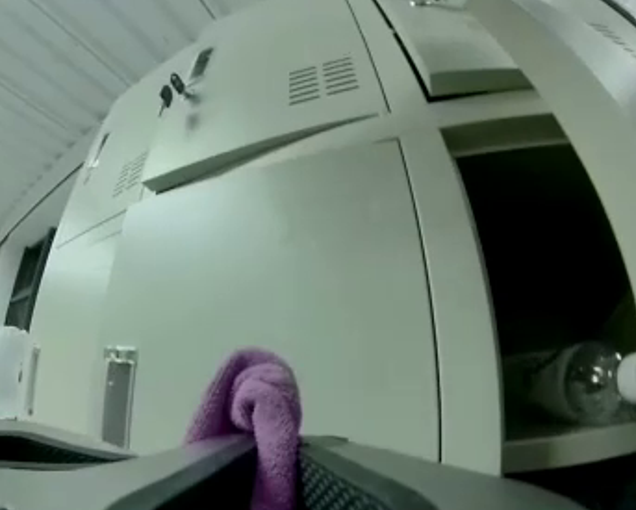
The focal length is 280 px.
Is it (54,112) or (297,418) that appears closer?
(297,418)

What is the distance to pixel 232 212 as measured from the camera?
8.49 inches

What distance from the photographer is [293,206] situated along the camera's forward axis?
201mm

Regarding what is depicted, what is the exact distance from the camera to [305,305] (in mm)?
168

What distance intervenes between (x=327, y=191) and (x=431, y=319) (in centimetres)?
10.9

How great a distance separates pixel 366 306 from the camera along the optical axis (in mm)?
158

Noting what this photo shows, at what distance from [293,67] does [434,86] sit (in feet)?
0.518

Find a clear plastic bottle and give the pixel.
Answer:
[592,379]

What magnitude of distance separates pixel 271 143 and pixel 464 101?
0.160 m

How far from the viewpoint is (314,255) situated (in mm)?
181

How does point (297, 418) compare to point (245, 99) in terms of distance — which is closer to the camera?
point (297, 418)

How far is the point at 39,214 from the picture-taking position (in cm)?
204.2

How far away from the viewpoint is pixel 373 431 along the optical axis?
0.127 m

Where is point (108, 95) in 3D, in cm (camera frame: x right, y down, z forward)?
(-136.4, -114.8, 150.1)

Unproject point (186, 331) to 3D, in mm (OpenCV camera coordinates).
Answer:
(-93, 53, 180)

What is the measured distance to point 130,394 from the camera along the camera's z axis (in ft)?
0.549

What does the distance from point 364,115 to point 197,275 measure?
0.183 metres

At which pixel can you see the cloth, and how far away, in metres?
(275, 453), 0.081 metres

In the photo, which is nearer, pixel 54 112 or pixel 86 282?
pixel 86 282
